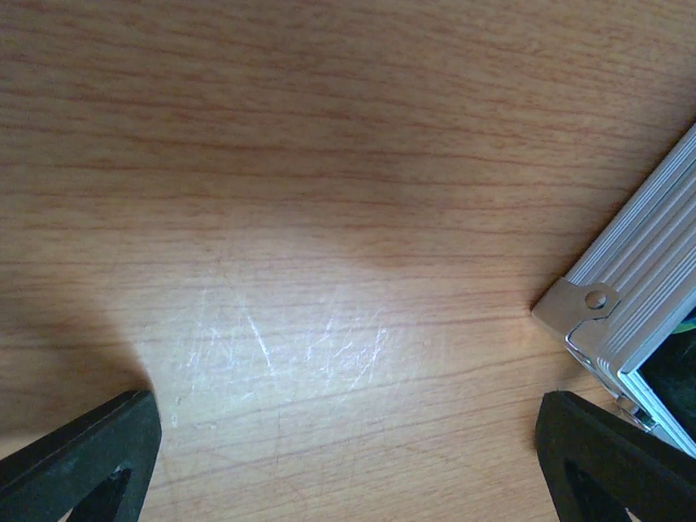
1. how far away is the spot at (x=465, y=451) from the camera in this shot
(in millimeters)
153 millimeters
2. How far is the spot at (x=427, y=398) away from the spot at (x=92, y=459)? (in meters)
0.093 meters
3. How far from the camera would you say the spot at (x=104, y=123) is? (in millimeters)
73 millimeters
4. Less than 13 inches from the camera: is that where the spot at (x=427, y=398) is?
yes
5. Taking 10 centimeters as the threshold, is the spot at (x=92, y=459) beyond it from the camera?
no
